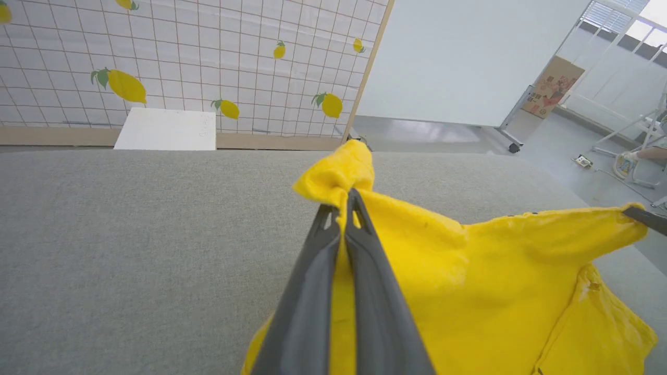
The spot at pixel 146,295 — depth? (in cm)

Roughly 19.1cm.

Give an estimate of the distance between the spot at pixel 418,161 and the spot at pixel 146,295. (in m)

Roughly 0.416m in a straight line.

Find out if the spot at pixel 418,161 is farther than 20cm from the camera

Yes

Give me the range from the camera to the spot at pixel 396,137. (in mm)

It's roughly 1265mm from the lens.

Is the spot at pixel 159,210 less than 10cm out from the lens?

No

